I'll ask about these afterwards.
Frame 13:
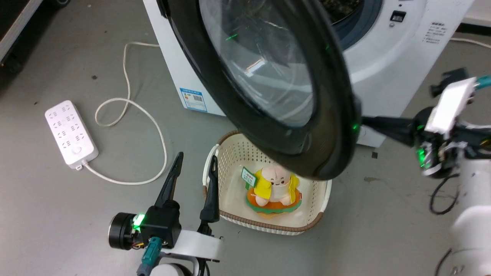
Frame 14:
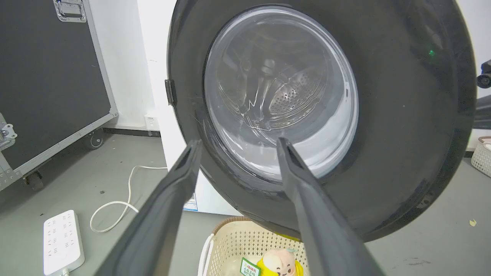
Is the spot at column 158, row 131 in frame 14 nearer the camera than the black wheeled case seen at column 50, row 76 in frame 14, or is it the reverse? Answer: the black wheeled case seen at column 50, row 76 in frame 14
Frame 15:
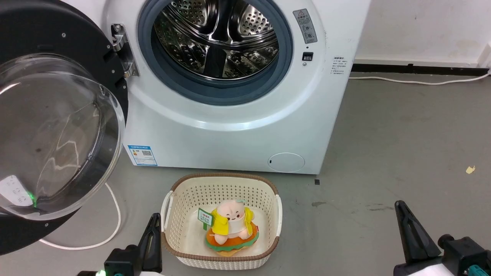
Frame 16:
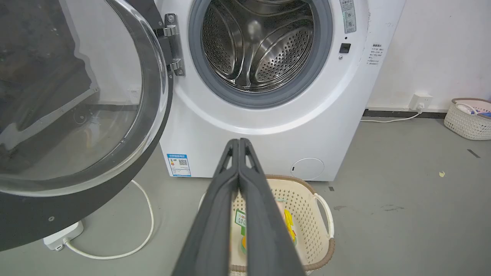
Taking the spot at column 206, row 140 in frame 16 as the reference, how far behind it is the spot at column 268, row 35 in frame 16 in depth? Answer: 164 mm
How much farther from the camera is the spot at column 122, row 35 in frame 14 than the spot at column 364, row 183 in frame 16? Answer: 234 mm
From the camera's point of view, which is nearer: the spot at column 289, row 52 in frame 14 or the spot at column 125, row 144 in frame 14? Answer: the spot at column 289, row 52 in frame 14
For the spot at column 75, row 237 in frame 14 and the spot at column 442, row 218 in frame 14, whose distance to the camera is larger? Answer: the spot at column 442, row 218 in frame 14
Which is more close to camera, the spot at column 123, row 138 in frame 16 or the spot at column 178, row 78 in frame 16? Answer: the spot at column 123, row 138 in frame 16
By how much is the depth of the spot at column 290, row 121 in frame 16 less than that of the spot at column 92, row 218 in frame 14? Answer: 116 mm
